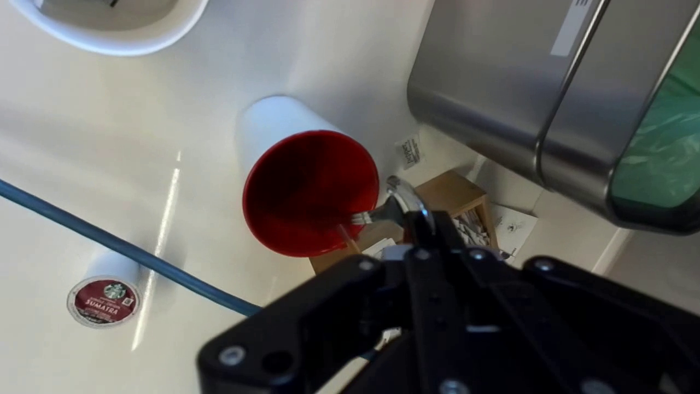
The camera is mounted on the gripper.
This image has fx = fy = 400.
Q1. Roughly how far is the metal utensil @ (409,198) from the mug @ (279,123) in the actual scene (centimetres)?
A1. 11.9 centimeters

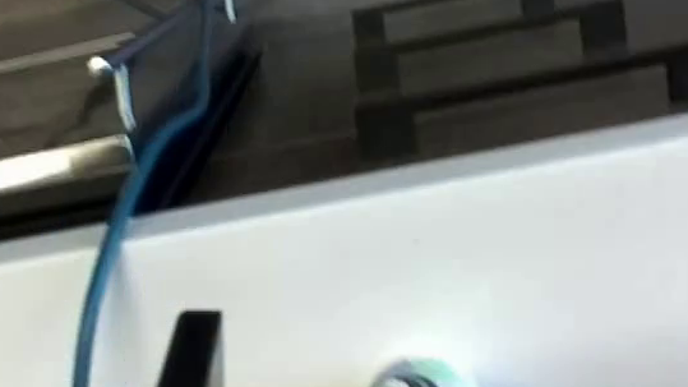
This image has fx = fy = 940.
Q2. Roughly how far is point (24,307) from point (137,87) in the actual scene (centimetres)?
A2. 17.0 centimeters

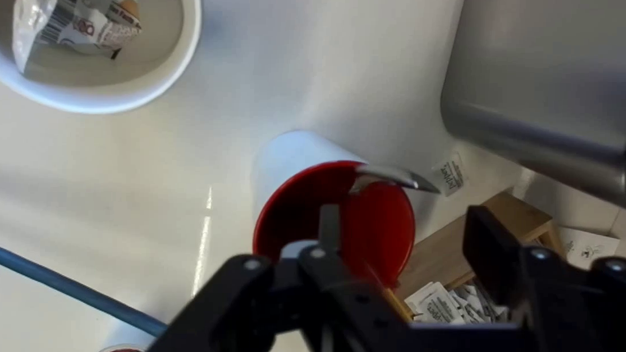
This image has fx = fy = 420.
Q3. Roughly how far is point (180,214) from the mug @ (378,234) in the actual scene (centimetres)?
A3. 15.3 centimeters

